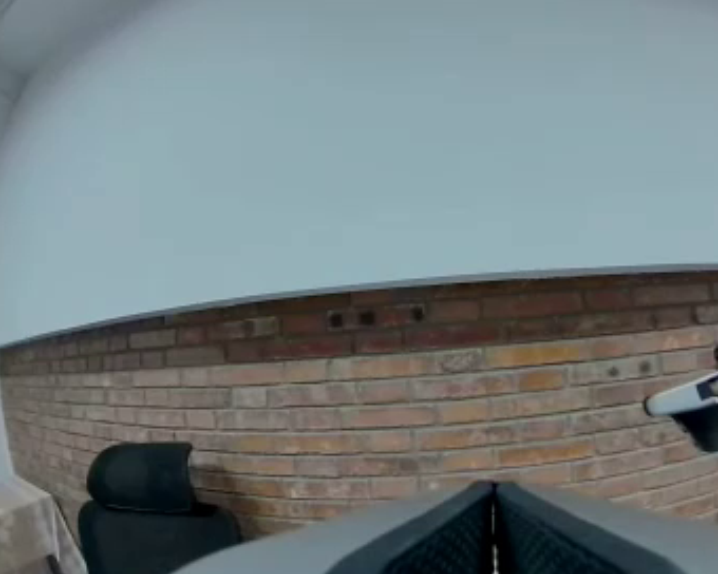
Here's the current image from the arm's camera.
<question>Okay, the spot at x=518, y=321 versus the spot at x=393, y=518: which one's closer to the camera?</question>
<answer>Going with the spot at x=393, y=518.</answer>
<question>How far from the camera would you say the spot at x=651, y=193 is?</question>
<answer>I'd say 45.9 cm.</answer>
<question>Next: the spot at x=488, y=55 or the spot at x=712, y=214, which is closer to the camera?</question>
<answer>The spot at x=712, y=214 is closest.</answer>
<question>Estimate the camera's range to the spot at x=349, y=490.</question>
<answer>It's about 70.6 cm away.</answer>
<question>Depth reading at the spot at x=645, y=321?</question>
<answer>53.4 cm or so.</answer>
